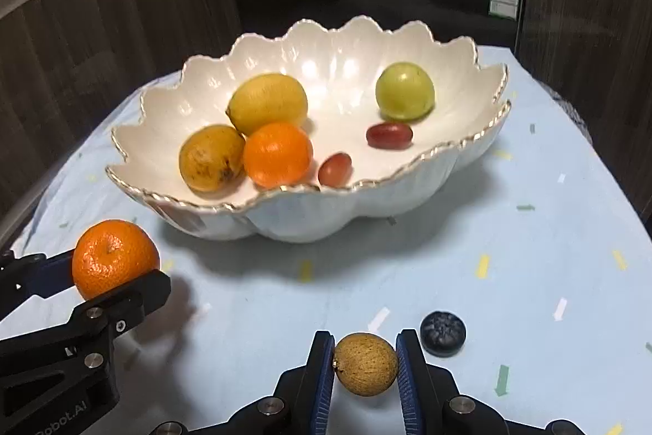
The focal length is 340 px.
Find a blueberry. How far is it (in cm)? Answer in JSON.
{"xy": [443, 333], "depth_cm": 14.5}
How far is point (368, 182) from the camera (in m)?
0.138
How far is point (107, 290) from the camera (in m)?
0.118
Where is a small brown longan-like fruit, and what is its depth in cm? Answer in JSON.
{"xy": [366, 363], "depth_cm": 10.9}
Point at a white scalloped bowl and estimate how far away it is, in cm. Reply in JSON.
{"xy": [339, 65], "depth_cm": 30.1}
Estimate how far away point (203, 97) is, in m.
0.267
